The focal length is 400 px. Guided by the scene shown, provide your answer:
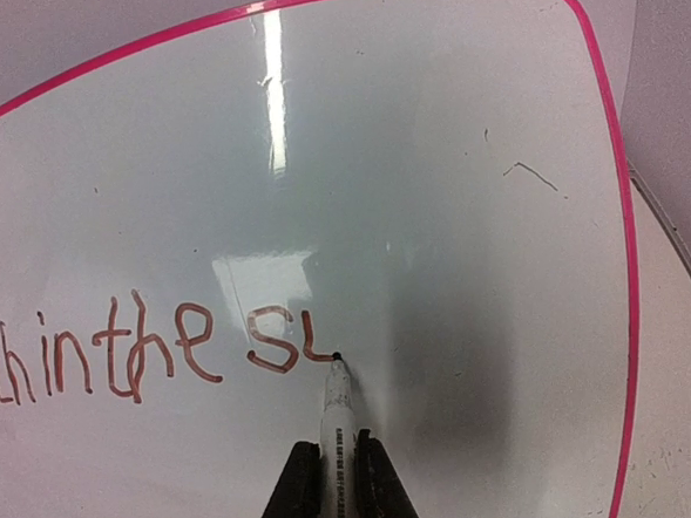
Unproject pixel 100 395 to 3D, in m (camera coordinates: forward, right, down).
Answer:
(0.154, -0.111, 0.062)

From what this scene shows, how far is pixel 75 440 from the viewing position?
0.516 feet

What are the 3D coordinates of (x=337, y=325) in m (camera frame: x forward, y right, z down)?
(0.146, -0.003, 0.024)

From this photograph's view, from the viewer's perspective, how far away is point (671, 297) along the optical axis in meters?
0.297

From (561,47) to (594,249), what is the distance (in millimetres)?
82

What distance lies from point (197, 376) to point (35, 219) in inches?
4.10

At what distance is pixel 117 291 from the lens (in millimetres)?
148

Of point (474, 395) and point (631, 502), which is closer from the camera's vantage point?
point (474, 395)

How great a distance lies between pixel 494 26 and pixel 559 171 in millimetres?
61

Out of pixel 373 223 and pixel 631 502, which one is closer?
pixel 373 223

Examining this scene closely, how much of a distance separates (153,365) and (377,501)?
0.396 feet

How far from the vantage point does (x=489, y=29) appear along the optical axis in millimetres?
132

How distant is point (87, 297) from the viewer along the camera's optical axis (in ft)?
0.489

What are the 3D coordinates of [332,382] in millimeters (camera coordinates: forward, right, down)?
(139, -4, 44)

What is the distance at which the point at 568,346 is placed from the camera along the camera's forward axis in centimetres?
14.4

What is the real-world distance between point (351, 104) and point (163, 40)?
8.3 centimetres

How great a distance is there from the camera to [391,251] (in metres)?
0.143

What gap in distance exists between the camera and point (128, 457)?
0.514 feet

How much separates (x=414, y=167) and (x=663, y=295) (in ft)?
1.070

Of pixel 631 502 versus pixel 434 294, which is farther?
pixel 631 502

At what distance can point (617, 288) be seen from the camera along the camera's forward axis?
14.1 centimetres
